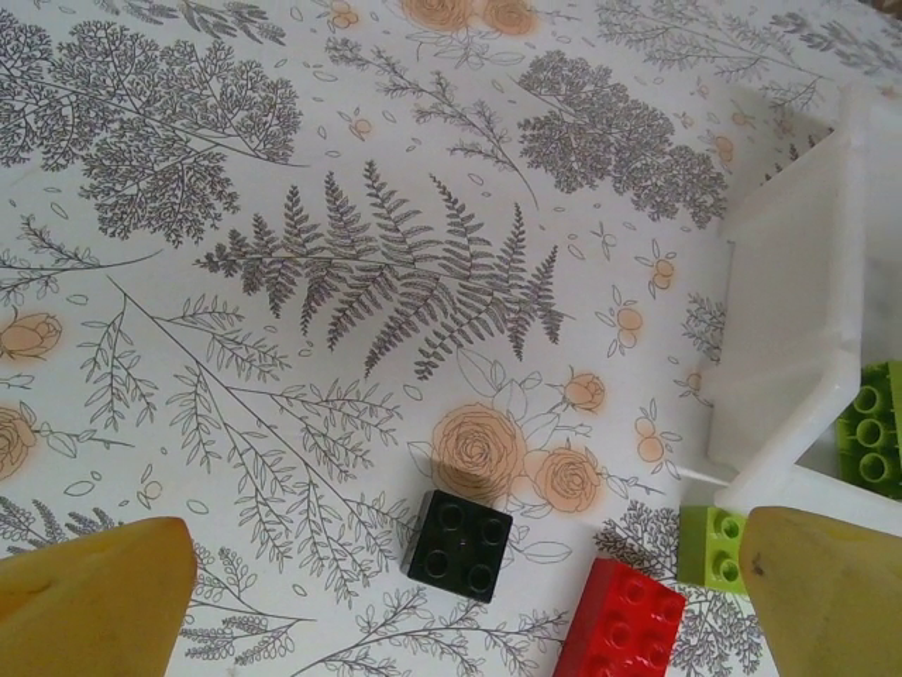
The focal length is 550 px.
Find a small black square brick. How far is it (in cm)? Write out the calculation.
Location: (461, 543)
Edge pixels: (413, 530), (502, 560)
Apparent span = sqrt((502 - 413)^2 + (560 - 530)^2) = 94 px
Actual span: about 3.4 cm
Depth = focal length * actual span / apparent span = 550 * 3.4 / 94 = 19.9 cm
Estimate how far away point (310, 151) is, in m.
0.25
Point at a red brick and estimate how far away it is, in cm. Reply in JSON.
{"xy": [620, 628], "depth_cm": 19.9}
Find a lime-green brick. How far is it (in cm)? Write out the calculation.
Location: (709, 543)
Edge pixels: (711, 507), (711, 588)
Apparent span = 588 - 507 = 81 px
Actual span: about 3.1 cm
Depth = focal length * actual span / apparent span = 550 * 3.1 / 81 = 21.0 cm
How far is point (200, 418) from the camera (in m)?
0.21
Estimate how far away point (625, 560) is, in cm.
22.8
